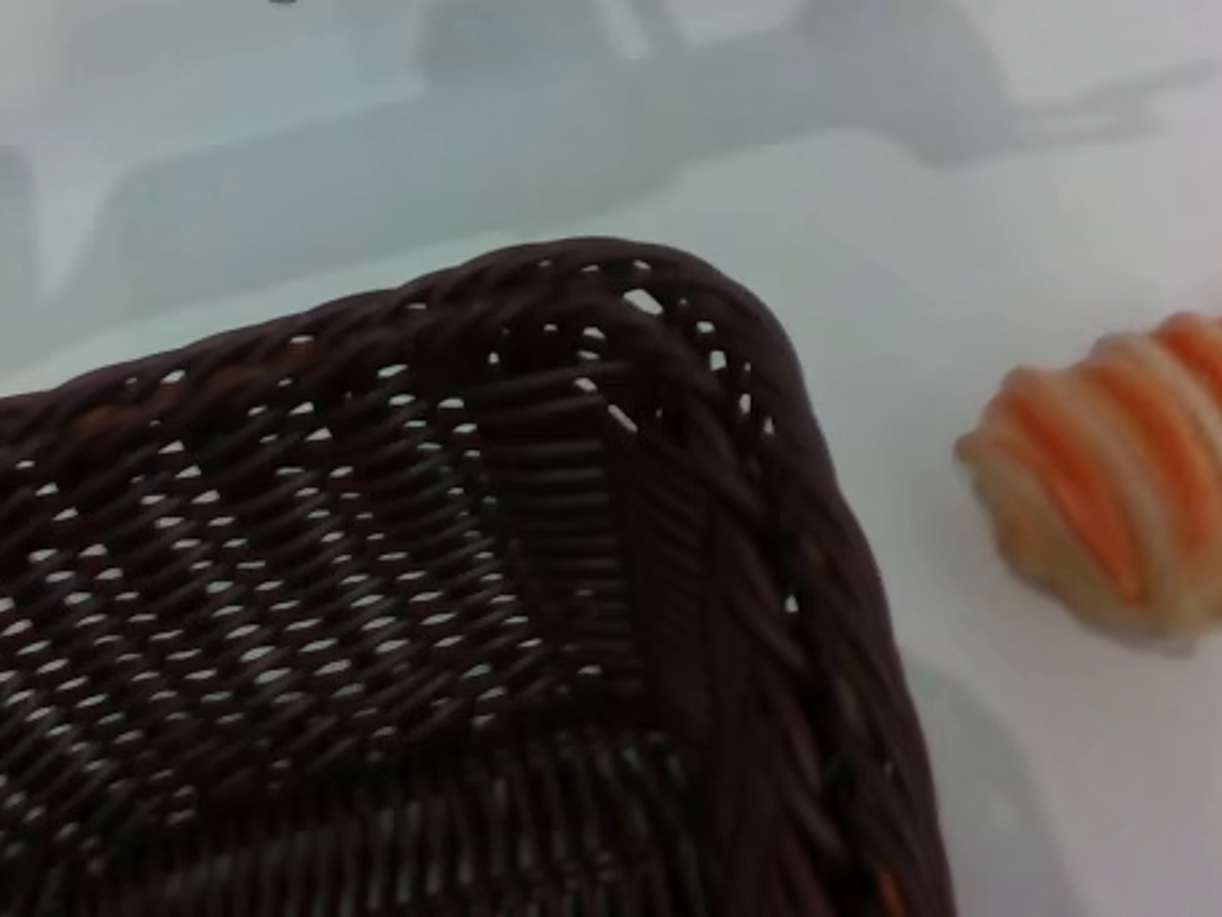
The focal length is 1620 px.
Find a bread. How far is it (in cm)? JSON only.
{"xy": [1150, 481], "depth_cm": 33.3}
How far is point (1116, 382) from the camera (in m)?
0.345
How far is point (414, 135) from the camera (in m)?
0.487
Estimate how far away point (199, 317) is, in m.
0.458
